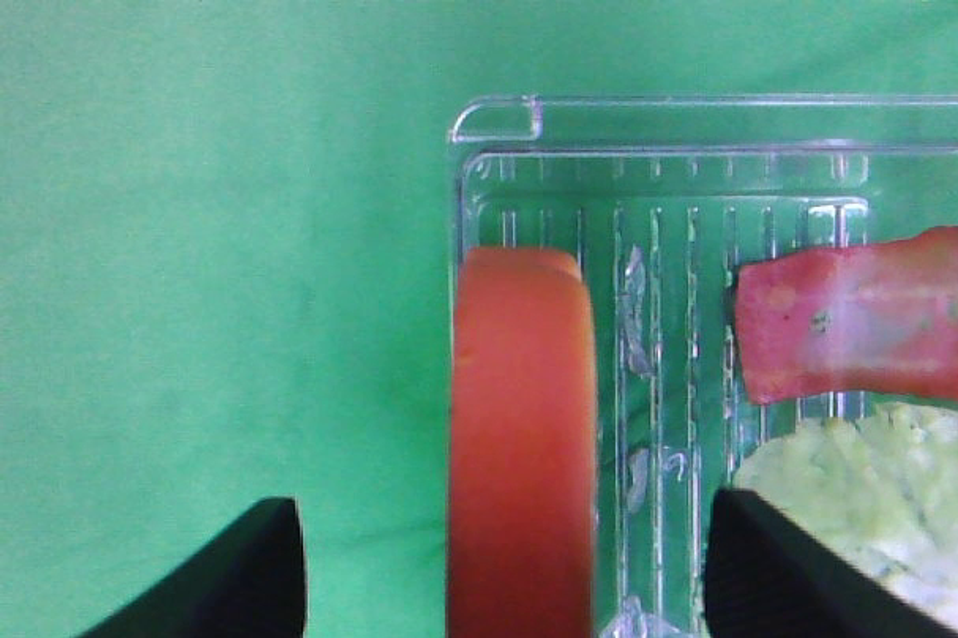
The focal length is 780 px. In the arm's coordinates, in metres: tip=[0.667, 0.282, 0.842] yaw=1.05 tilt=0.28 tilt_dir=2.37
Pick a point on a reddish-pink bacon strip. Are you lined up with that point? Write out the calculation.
Reddish-pink bacon strip: pixel (884, 324)
Where the gripper would land: (501, 549)
Gap right in the image ≈ 0.114 m
Gap up in the image ≈ 0.030 m
Image right, in the arm's axes = (cos(yaw), sin(yaw)) = (cos(1.05), sin(1.05)) = (0.498, 0.867)
Image up, in the arm's axes = (-sin(yaw), cos(yaw)) = (-0.867, 0.498)
Move = gap right × image right + gap up × image up = 0.114 × (0.498, 0.867) + 0.030 × (-0.867, 0.498) = (0.031, 0.114) m
Goal = tip + move = (0.667, 0.282) + (0.031, 0.114) = (0.698, 0.396) m
Distance to move = √(0.031² + 0.114²) = 0.118 m
Lined up (within 0.02 m)? 0.118 ≥ 0.02, so no
